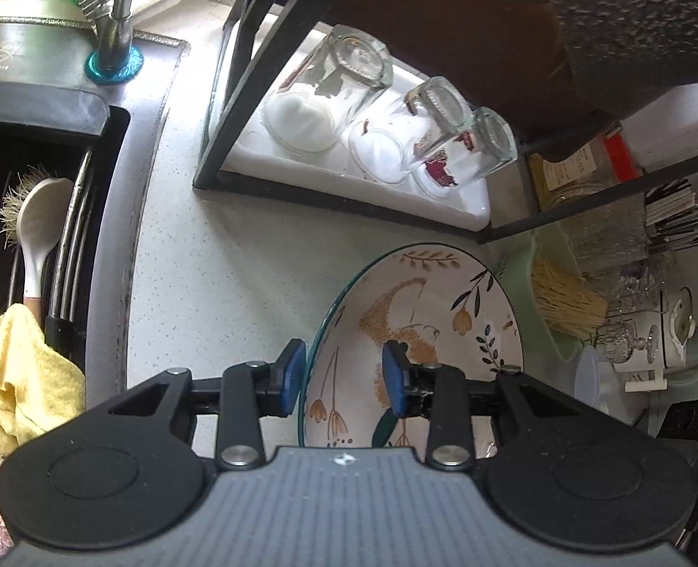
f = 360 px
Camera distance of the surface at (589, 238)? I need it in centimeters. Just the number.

36.4

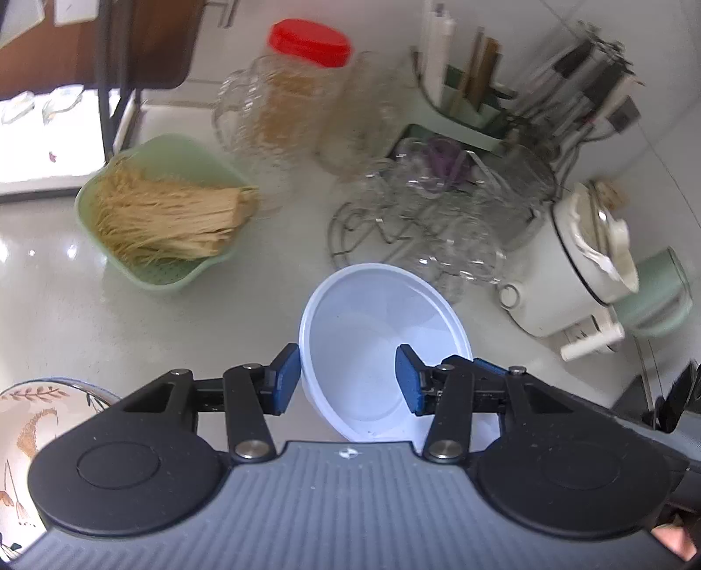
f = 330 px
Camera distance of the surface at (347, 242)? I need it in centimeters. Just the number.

36.2

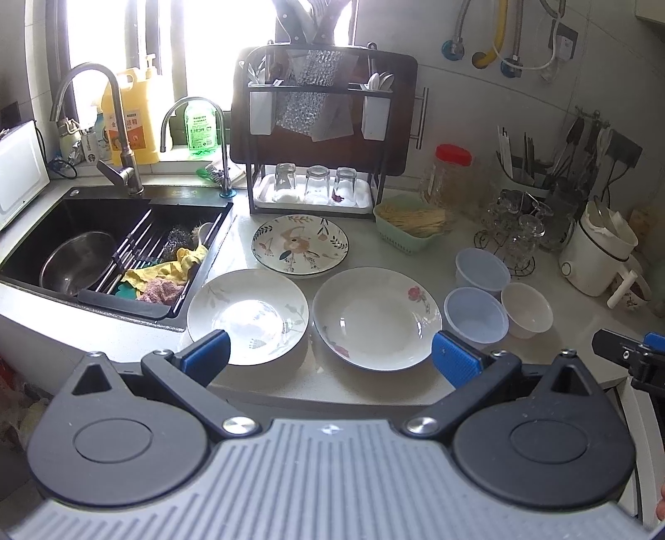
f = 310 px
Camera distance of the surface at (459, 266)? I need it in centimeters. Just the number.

53.8

